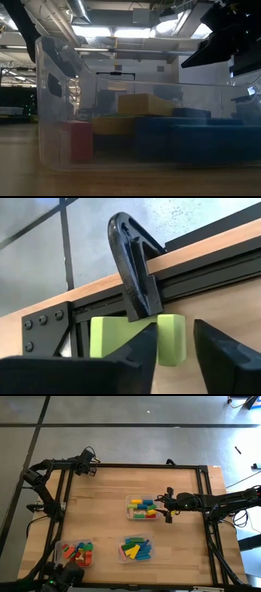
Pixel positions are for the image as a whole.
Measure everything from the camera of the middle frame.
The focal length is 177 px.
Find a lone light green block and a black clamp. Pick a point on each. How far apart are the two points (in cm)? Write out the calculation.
Lone light green block: pixel (164, 339), depth ≈ 10.1 cm
Black clamp: pixel (132, 269), depth ≈ 11.2 cm
Offset in the image plane ≈ 4.6 cm
Depth offset = 11.2 - 10.1 = 1.1 cm
Total distance = √(offset in the image plane² + depth offset²) = √(4.6² + 1.1²) = 4.7 cm
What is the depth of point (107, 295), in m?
0.135
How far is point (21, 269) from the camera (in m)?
1.756
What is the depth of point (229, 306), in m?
0.122
